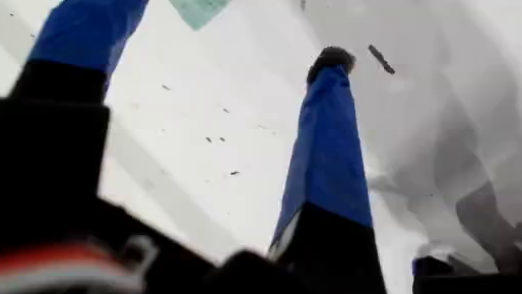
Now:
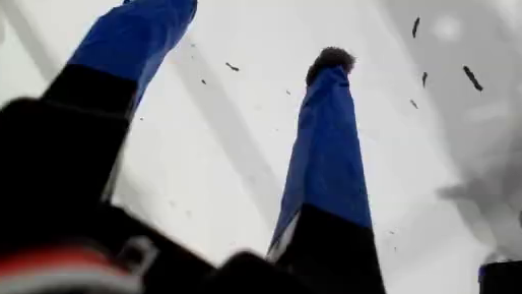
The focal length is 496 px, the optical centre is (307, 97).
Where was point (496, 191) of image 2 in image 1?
[425, 183]
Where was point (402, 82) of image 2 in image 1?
[300, 66]
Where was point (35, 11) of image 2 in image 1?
out of view
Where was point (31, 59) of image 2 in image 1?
out of view
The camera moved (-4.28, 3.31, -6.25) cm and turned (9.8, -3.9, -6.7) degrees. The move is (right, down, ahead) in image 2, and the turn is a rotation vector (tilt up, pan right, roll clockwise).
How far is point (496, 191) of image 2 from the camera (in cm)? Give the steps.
Match in image 1: (425, 183)
Lens distortion: small
With the camera's turn undone = (425, 183) rotated by (-9.8, 3.9, 6.7) degrees = (451, 293)
Disparity in y = 293 - 191 = 102 px
Pixels from centre = 293 - 97 = 196 px
Depth = (focal length * move down - pixels from centre * move ahead) / disparity = (496 * 3.31 - 196 * (-6.25)) / 102 = (1641.76 - (-1225)) / 102 = 2866.76 / 102 = 28.1 cm
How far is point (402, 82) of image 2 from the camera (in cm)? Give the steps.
Match in image 1: (300, 66)
Lens distortion: small
With the camera's turn undone = (300, 66) rotated by (-9.8, 3.9, 6.7) degrees = (333, 152)
Disparity in y = 152 - 82 = 70 px
Pixels from centre = 152 - 97 = 55 px
Depth = (focal length * move down - pixels from centre * move ahead) / disparity = (496 * 3.31 - 55 * (-6.25)) / 70 = (1641.76 - (-343.75)) / 70 = 1985.51 / 70 = 28.4 cm
